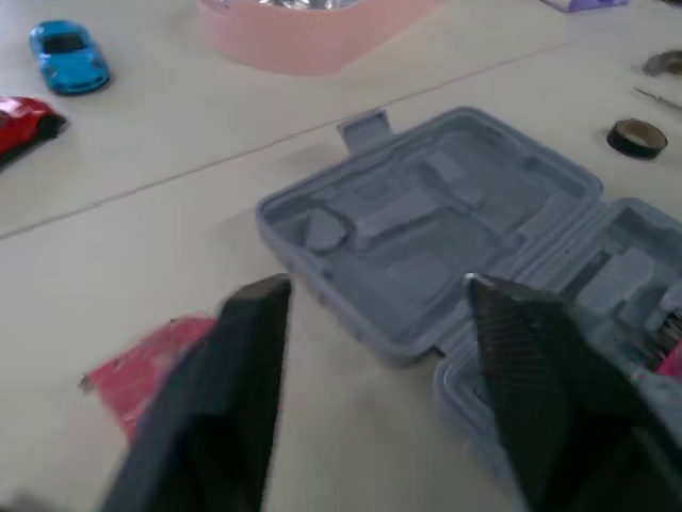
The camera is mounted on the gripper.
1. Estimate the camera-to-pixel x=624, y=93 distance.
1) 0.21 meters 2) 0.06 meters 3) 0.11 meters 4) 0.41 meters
4
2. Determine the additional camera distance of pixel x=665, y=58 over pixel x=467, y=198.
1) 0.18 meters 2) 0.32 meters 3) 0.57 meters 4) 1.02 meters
1
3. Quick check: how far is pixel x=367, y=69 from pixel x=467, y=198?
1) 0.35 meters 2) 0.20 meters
2
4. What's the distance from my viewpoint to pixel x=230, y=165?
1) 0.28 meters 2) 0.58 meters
1
